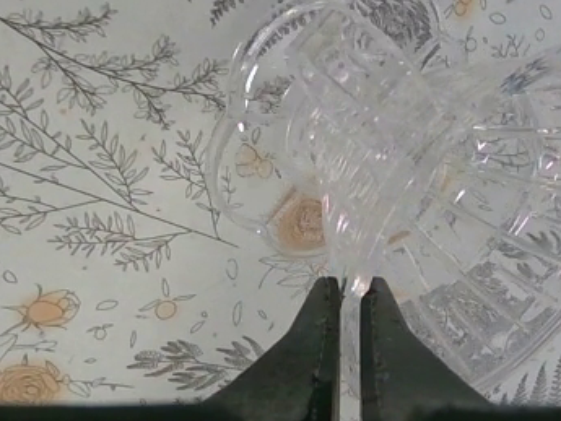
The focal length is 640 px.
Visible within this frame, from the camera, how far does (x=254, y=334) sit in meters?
0.31

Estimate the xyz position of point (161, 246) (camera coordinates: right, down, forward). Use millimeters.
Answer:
(-49, 15, 274)

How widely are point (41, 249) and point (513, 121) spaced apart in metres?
0.18

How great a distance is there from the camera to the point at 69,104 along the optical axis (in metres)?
0.23

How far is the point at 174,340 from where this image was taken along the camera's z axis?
29.6 cm

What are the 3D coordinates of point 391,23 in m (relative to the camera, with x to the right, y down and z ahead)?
(0.048, -0.081, 0.273)

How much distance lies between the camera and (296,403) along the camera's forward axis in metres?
0.08

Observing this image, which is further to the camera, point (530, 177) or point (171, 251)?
point (171, 251)

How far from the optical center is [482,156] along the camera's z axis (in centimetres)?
20.4

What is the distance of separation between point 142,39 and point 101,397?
15.8 centimetres

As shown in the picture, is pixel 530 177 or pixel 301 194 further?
pixel 301 194

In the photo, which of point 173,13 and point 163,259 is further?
point 163,259

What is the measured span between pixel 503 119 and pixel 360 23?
89 millimetres

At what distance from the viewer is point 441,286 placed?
0.705ft

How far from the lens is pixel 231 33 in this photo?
0.815 ft

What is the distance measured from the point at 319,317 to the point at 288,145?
16.8 centimetres

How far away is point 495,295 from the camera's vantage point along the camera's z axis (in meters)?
0.21

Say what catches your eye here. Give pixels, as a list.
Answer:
- clear ribbed glass dripper (478,205)
